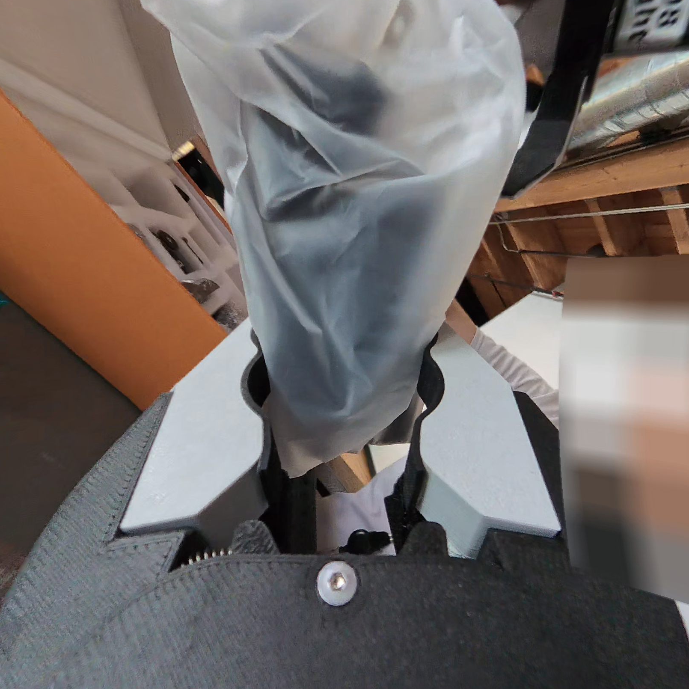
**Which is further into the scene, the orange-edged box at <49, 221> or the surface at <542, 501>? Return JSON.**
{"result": "orange-edged box at <49, 221>"}

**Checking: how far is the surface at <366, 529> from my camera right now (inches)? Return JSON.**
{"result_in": 16.2}

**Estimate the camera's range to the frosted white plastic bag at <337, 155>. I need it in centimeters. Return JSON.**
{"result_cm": 7.9}

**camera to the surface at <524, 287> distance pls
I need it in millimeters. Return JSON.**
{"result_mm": 4700}

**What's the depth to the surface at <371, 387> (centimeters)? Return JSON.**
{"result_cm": 10.5}

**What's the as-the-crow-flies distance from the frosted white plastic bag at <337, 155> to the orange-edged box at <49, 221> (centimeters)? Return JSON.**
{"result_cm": 20.9}

